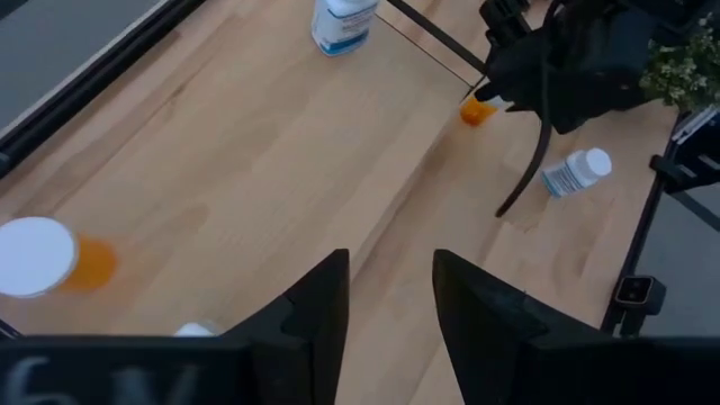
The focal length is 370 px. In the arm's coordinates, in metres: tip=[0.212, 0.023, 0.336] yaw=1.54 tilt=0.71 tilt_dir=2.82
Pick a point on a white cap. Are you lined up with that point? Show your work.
White cap: pixel (38, 245)
Where the gripper would land if it went straight down: (317, 306)
Gap right in the picture ≈ -0.170 m
Gap up in the picture ≈ 0.027 m
Picture right, in the arm's axes = (cos(yaw), sin(yaw)) = (cos(1.54), sin(1.54)) = (0.031, 1.000)
Picture up, in the arm's axes = (-sin(yaw), cos(yaw)) = (-1.000, 0.031)
Move = gap right × picture right + gap up × picture up = -0.170 × (0.031, 1.000) + 0.027 × (-1.000, 0.031) = (-0.032, -0.169) m
New position = tip + move = (0.212, 0.023) + (-0.032, -0.169) = (0.180, -0.146) m
Length of the move = √((-0.032)² + (-0.169)²) = 0.172 m
Lined up (within 0.02 m)? 0.172 ≥ 0.02, so no
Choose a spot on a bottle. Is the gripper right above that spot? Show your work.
Bottle: pixel (343, 17)
Where the gripper would land if it went straight down: (317, 306)
Gap right in the picture ≈ 0.005 m
Gap up in the picture ≈ 0.233 m
Picture right, in the arm's axes = (cos(yaw), sin(yaw)) = (cos(1.54), sin(1.54)) = (0.031, 1.000)
Picture up, in the arm's axes = (-sin(yaw), cos(yaw)) = (-1.000, 0.031)
Move = gap right × picture right + gap up × picture up = 0.005 × (0.031, 1.000) + 0.233 × (-1.000, 0.031) = (-0.233, 0.012) m
New position = tip + move = (0.212, 0.023) + (-0.233, 0.012) = (-0.021, 0.035) m
Length of the move = √((-0.233)² + 0.012²) = 0.233 m
Lined up (within 0.02 m)? 0.233 ≥ 0.02, so no
